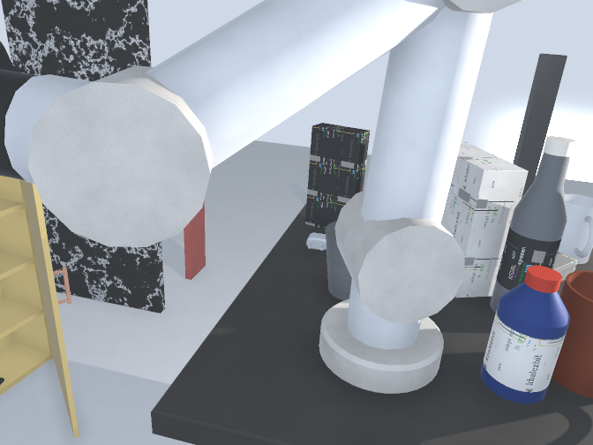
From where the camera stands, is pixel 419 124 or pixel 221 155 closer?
pixel 221 155

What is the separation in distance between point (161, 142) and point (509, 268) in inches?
18.61

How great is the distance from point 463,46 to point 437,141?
0.076 m

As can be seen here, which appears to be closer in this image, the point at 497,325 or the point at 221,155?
the point at 221,155

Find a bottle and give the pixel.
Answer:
(536, 220)

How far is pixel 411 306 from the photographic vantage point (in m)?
0.427

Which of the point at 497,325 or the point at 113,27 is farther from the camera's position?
the point at 113,27

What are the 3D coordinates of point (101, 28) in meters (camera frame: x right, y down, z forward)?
(-0.700, -0.698, 1.692)

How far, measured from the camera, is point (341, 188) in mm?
785

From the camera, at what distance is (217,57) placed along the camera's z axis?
0.972 ft

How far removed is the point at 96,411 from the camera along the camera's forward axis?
1573mm

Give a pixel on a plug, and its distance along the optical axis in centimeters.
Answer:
[317, 241], 74.0 centimeters

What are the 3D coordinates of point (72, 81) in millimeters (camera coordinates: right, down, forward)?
(-148, -93, 311)

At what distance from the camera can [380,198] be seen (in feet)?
1.366

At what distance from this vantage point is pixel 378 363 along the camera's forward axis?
1.456 ft

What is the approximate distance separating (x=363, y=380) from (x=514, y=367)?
146 mm

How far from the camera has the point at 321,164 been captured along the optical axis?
0.789 meters

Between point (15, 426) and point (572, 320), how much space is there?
1.660 m

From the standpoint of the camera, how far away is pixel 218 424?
0.411m
